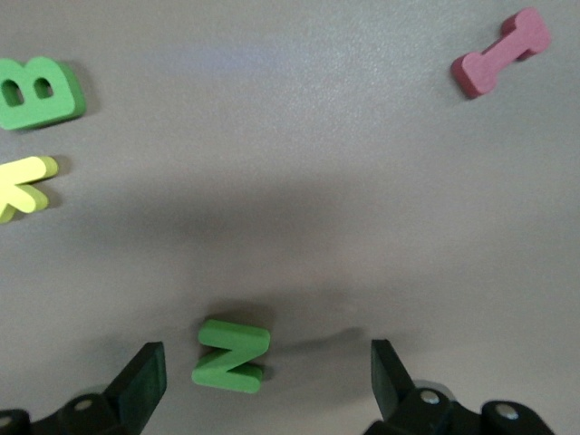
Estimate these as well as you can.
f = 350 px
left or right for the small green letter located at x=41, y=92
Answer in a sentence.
Compared with the jaws, the small green letter located at x=41, y=92 is off to the left.
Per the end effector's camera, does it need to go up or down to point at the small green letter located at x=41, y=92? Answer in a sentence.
To aim directly at the small green letter located at x=41, y=92, the end effector must shift, in its own camera frame, up.
